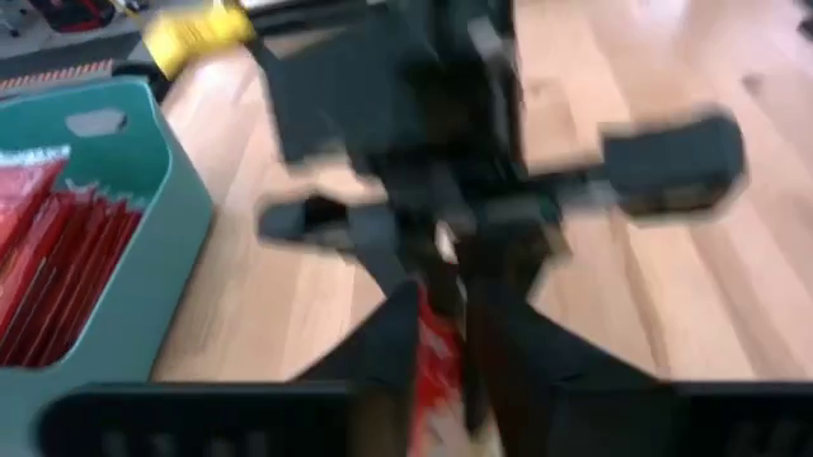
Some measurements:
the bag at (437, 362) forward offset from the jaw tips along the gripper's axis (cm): 2.8
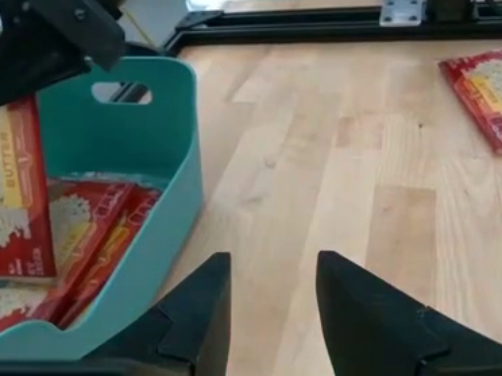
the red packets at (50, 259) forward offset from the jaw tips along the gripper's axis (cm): 17.5
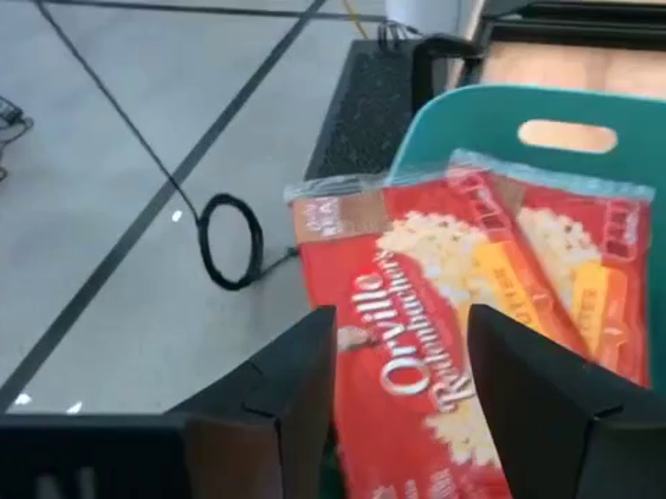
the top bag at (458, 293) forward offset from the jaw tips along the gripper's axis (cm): 7.9
